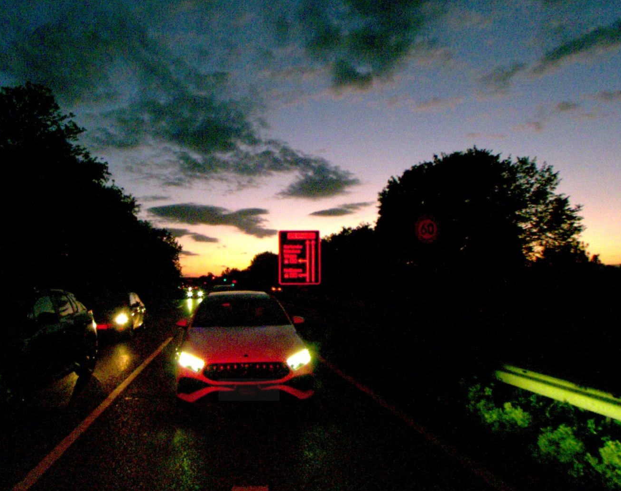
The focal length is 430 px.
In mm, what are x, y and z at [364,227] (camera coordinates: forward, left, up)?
(57712, -6205, 2138)

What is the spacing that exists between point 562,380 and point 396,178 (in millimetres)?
37385

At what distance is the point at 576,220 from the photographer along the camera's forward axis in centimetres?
3358

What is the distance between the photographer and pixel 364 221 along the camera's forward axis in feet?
198

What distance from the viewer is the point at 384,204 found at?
42554mm

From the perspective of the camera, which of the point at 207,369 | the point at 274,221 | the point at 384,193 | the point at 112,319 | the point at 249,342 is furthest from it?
the point at 384,193

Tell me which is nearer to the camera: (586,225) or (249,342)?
(249,342)

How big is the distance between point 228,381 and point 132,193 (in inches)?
2360

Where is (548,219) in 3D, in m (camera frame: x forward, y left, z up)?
(36.48, -16.68, 1.67)

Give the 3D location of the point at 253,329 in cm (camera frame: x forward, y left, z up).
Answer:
(666, 91, -131)

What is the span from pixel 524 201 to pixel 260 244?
18046 mm

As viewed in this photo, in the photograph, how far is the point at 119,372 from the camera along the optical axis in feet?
25.8

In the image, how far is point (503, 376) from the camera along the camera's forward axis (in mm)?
4919

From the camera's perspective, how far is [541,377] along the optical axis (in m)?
4.87

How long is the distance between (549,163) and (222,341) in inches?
1306

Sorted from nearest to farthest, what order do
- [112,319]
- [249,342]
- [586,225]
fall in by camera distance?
[249,342] → [112,319] → [586,225]

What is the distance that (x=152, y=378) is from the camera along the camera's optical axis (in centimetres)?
736

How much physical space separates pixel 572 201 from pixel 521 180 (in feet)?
11.1

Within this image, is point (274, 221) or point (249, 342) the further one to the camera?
point (274, 221)

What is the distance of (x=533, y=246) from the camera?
114ft

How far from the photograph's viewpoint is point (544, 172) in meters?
33.7

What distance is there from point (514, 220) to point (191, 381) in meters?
30.4

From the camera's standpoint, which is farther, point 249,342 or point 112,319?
point 112,319
